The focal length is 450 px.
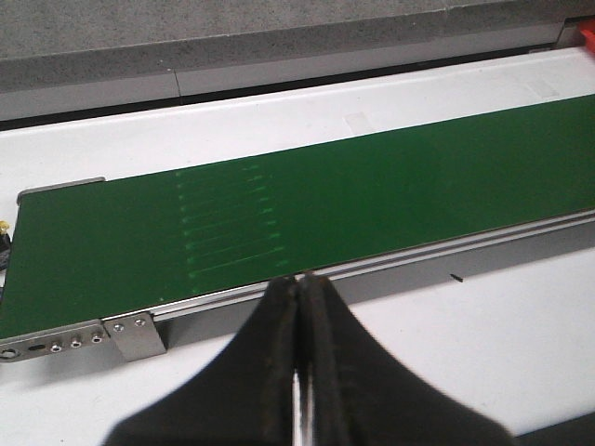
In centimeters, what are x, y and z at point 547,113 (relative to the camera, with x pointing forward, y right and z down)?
(49.5, 26.8, -9.5)

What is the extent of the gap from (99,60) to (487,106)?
19.84 inches

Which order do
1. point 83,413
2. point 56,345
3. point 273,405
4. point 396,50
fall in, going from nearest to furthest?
1. point 273,405
2. point 56,345
3. point 83,413
4. point 396,50

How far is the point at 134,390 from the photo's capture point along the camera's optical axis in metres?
0.373

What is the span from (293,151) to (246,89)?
22.2 centimetres

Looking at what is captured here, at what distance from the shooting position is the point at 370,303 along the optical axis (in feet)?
1.393

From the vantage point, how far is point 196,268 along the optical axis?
0.371m

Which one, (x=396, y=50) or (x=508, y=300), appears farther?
(x=396, y=50)

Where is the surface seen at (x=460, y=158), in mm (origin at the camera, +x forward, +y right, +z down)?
(454, 161, -44)

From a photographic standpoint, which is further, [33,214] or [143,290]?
[33,214]

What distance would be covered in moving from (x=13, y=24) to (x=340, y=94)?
0.433 meters

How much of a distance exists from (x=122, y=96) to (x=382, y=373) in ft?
1.996

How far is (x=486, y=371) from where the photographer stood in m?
0.381

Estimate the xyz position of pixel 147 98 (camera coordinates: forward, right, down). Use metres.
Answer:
(0.618, -0.204, -0.140)

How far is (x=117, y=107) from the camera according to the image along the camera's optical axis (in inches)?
24.27

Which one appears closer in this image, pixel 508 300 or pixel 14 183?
pixel 508 300

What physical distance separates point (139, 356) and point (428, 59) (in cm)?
55.8

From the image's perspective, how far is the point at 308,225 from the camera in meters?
0.400

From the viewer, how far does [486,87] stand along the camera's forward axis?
0.653m

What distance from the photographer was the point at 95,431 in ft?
1.155

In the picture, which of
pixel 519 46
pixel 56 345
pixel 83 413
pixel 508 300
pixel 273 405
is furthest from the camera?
pixel 519 46

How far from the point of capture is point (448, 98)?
2.092 feet

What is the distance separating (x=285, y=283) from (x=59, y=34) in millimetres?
586
